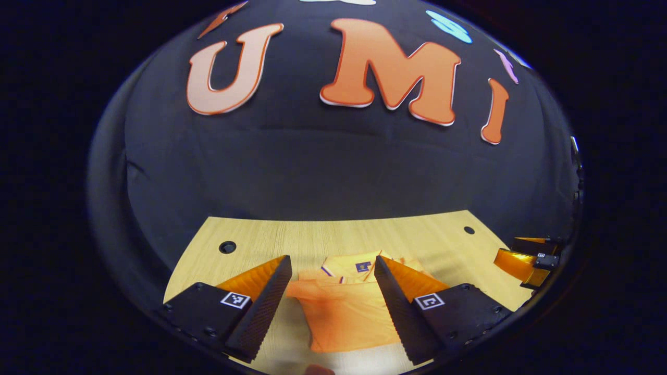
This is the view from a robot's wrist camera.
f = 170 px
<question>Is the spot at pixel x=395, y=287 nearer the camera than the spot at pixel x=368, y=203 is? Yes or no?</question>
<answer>yes</answer>
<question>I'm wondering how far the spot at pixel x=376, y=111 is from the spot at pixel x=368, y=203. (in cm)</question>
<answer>31.3</answer>
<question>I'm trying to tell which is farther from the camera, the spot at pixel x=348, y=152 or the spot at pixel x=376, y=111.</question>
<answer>spot at pixel x=348, y=152</answer>
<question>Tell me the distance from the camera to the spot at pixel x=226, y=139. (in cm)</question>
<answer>33.7</answer>
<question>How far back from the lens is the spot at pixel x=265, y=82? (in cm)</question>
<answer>26.6</answer>
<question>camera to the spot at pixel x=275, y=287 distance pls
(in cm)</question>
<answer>9.5</answer>
